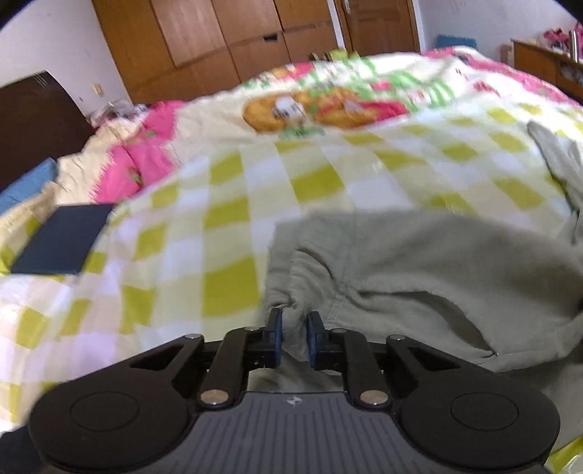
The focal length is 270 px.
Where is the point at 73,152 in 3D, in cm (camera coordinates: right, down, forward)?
(-83.0, -37.4, 72.5)

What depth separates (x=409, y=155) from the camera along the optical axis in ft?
0.995

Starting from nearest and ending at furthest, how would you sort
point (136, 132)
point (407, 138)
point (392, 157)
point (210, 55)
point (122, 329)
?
point (122, 329) → point (392, 157) → point (407, 138) → point (136, 132) → point (210, 55)

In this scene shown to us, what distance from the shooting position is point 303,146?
366 millimetres

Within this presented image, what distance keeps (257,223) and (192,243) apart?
0.076 meters

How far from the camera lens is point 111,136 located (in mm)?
780

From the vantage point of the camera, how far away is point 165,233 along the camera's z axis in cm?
31.5

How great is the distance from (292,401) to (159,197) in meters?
0.417

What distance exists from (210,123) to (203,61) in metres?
1.473

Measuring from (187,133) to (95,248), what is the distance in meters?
0.425

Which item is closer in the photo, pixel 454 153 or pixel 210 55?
pixel 454 153

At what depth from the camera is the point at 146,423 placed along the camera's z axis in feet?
0.145

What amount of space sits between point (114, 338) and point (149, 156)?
43.9 cm

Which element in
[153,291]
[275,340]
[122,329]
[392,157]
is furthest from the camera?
[392,157]

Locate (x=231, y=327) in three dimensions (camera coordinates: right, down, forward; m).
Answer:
(-0.048, 0.059, 0.204)

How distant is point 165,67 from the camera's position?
4.907ft

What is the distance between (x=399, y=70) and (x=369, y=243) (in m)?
0.815

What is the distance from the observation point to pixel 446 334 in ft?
0.460

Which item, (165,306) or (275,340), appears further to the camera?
(165,306)

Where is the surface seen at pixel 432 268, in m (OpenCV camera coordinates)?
(0.093, 0.011, 0.164)

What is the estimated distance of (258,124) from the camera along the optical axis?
21.73 inches

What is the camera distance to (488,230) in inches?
6.18
